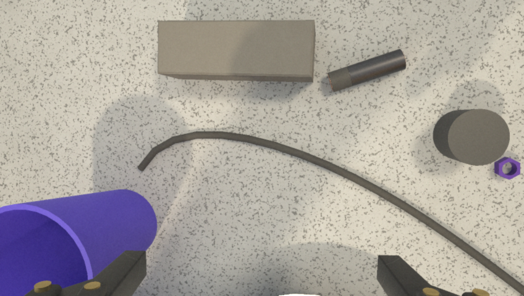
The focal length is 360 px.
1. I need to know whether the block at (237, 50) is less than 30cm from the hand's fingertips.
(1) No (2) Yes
2
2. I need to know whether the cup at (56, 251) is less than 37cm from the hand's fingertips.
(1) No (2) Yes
2
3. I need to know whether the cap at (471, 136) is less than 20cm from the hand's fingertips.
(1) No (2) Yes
2
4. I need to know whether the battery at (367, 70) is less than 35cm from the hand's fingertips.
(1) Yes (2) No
1
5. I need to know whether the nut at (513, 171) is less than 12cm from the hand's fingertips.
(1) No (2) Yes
1
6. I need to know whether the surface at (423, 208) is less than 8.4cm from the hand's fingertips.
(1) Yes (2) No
2
